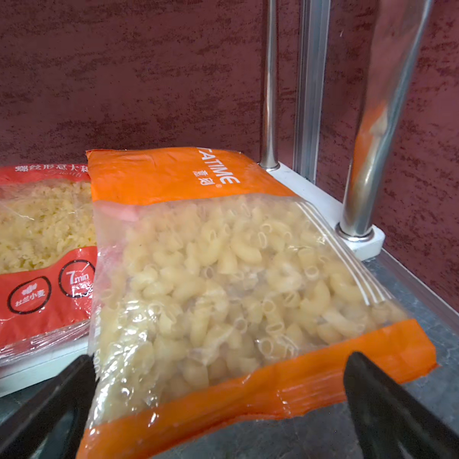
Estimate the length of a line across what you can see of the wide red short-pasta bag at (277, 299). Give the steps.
Real span ≈ 16.1 cm
Edge pixels: (94, 304), (391, 296)
Span in the image = √((391 - 94)² + (304 - 296)²) = 297 px
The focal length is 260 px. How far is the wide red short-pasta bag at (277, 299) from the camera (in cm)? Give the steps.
Depth = focal length × real span / span in the image = 260 × 16.1 / 297 = 14.1 cm
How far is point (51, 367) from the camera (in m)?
0.17
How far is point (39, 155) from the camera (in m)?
0.42
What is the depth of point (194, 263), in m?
0.15
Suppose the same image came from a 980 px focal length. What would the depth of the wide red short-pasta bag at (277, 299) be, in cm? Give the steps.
Depth = focal length × real span / span in the image = 980 × 16.1 / 297 = 53.1 cm
